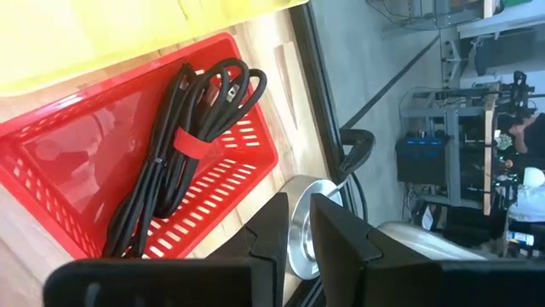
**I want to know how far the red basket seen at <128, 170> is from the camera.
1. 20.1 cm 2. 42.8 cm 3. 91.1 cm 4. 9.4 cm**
1.

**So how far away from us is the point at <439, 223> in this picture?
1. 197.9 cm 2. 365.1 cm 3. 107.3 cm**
2.

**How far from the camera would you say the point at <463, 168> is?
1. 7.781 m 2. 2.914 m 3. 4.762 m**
2.

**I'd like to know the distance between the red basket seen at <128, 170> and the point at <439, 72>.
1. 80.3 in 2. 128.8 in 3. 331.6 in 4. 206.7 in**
4.

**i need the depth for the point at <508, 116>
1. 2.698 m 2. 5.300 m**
1.

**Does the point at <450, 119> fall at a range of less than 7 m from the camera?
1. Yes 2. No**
1.

